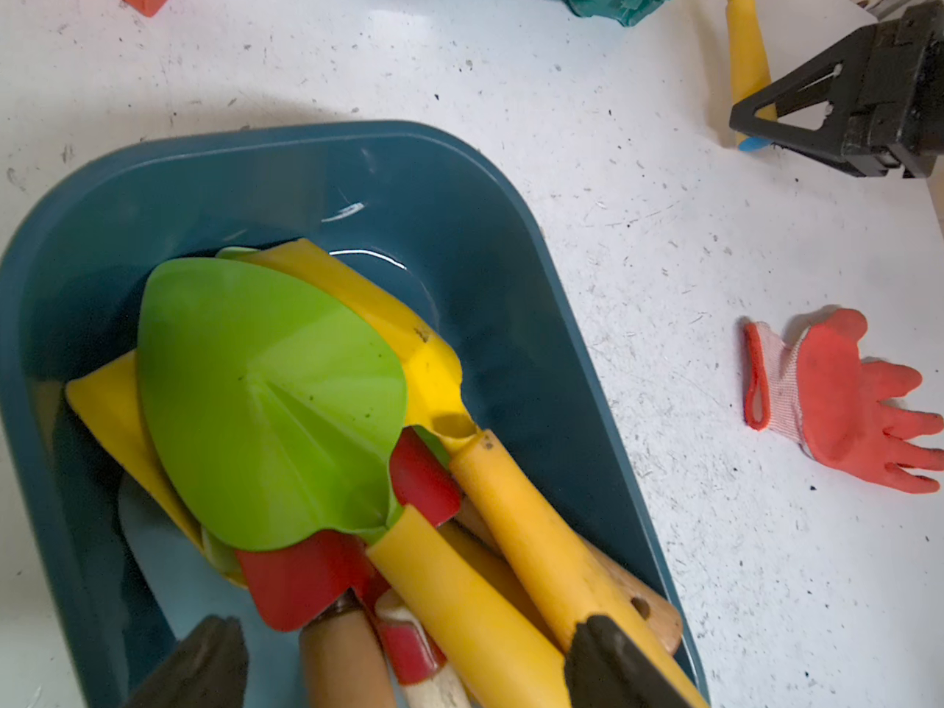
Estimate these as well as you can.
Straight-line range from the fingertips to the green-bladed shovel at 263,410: 6.5 cm.
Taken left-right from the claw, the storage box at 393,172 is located 0.6 cm left.
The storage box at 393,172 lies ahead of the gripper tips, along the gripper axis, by 13.9 cm.
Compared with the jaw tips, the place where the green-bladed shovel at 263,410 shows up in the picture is higher.
